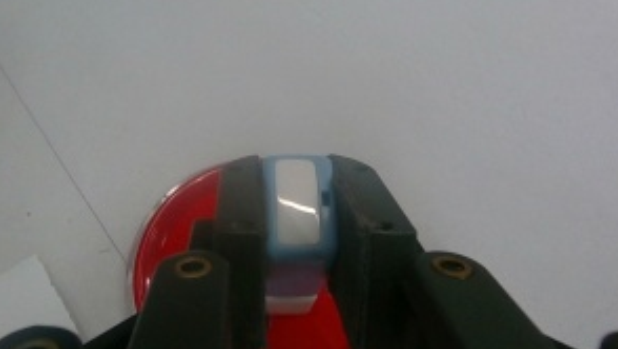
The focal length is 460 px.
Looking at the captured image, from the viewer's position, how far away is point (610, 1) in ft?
0.830

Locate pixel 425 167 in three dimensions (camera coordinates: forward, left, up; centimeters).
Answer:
(18.0, -4.3, 0.3)

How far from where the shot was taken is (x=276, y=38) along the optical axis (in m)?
0.206

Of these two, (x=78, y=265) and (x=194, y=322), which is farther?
(x=78, y=265)

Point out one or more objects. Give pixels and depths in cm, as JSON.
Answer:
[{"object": "red dish", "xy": [177, 234], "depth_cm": 13.6}]

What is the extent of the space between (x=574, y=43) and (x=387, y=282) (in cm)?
20.6

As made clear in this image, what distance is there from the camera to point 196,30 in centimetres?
20.3

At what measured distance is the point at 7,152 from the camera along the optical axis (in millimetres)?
156

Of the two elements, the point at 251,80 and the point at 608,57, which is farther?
the point at 608,57

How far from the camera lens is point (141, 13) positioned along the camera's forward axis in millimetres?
204

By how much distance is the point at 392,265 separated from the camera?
0.250 feet

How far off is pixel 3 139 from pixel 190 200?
0.082m

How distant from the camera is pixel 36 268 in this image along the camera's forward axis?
0.448ft

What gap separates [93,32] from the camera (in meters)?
0.194

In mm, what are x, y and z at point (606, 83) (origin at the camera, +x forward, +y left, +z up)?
(218, -131, 41)

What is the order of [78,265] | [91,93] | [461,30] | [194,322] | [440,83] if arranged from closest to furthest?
1. [194,322]
2. [78,265]
3. [91,93]
4. [440,83]
5. [461,30]

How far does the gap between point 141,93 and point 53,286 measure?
0.272 ft

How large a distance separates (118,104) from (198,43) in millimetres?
47
